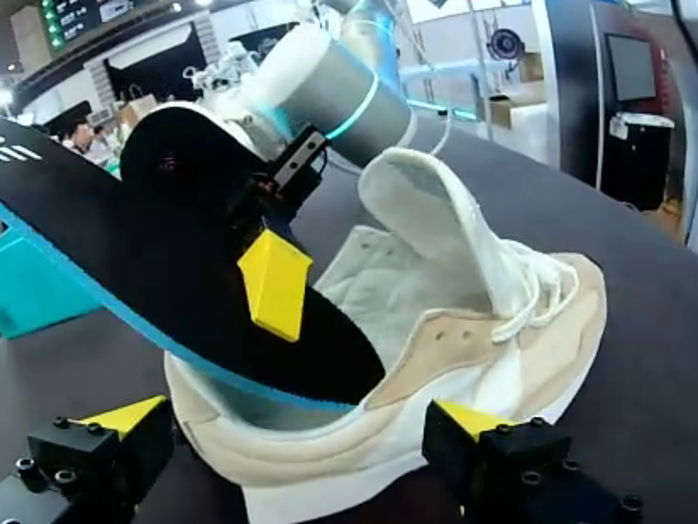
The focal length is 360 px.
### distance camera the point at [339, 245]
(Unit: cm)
42.3 cm

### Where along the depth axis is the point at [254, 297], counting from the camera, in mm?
127 mm

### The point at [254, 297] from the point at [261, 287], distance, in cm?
0.4 cm

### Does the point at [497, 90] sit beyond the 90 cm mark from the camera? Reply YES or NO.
YES

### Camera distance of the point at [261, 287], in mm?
128 mm

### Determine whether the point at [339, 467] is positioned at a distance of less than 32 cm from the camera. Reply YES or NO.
YES

